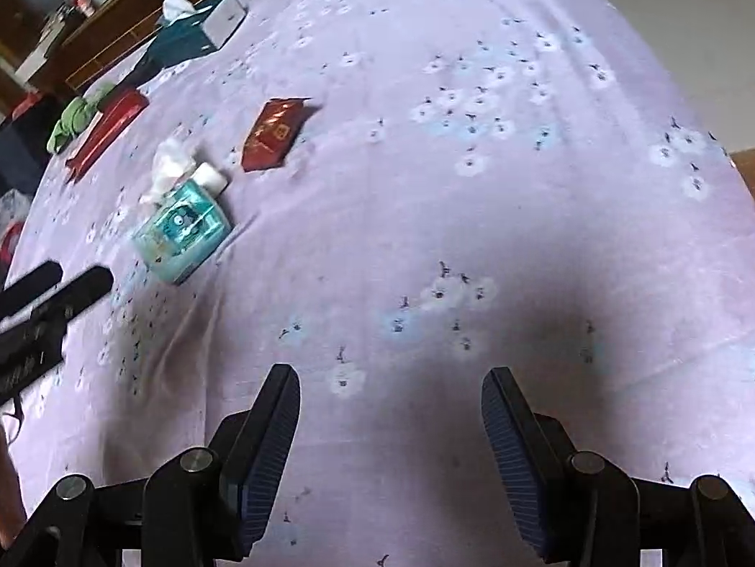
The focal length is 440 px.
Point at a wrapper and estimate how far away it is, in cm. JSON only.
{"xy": [273, 132], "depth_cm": 34.8}
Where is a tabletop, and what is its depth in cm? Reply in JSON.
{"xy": [470, 166], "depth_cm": 28.2}
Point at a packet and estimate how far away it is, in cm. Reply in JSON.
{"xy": [182, 231], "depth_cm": 33.0}
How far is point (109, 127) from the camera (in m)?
0.552
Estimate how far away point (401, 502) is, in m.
0.200
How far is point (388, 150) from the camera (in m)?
0.318
